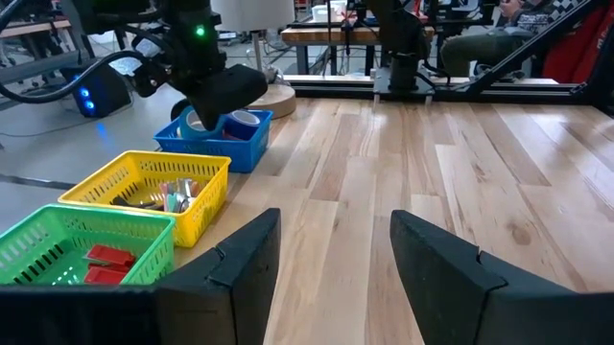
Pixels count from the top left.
The left/right displacement of the yellow basket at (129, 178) relative to the tool tip is 248 millimetres left.
Ignoring sideways offset, the yellow basket is ahead of the fingertips along the approach axis by 282 millimetres.
